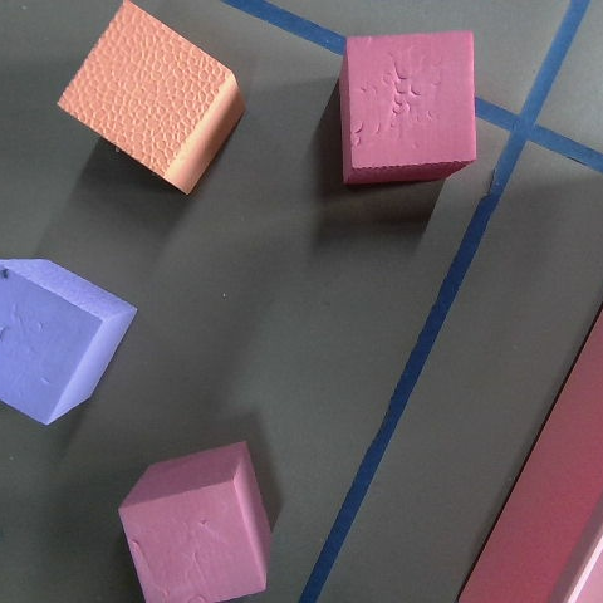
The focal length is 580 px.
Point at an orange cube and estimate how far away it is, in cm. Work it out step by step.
Location: (150, 91)
Opposite edges: (91, 52), (223, 141)
Apparent size = √((223 - 91)² + (141 - 52)²) = 159 px
True size ≈ 7.8 cm
Distance from the camera = focal length × true size / apparent size = 580 × 7.8 / 159 = 28.5 cm
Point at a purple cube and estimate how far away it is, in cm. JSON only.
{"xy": [40, 332], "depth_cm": 28.0}
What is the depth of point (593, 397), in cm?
30.6
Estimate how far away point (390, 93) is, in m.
0.276
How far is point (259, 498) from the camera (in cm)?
33.7
